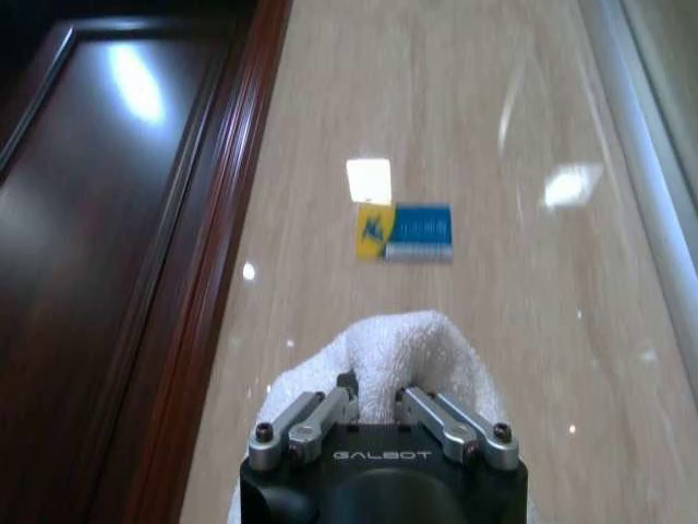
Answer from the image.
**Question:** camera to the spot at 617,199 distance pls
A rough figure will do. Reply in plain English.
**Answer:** That's 43 cm.

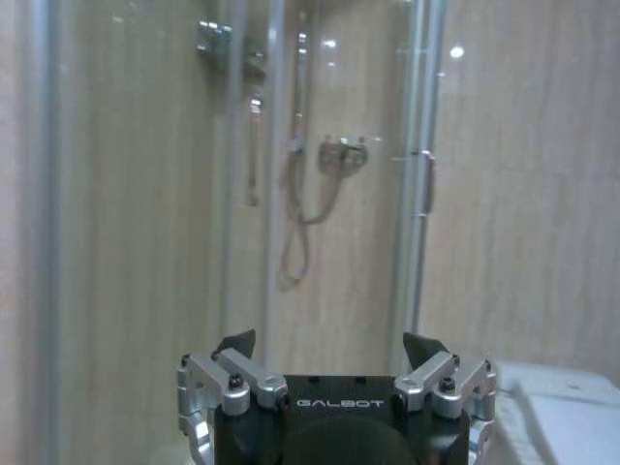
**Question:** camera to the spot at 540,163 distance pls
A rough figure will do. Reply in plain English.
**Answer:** That's 134 cm.

